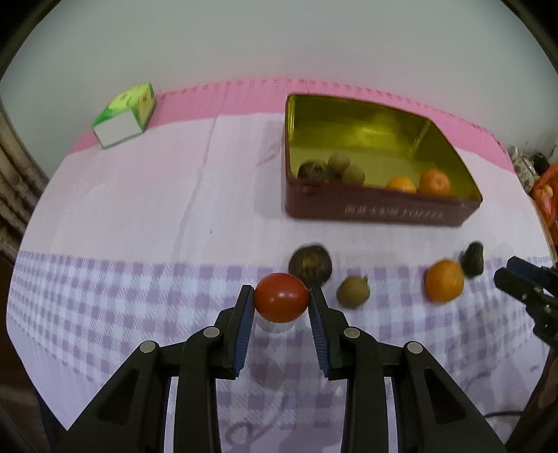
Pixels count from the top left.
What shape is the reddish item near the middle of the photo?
Round
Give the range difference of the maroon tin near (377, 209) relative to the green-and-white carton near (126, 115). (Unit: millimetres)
about -63 millimetres
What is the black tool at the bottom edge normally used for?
Gripping and picking things up
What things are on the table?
There are several loose fruits, a maroon box with more fruit inside, and a green-and-white carton.
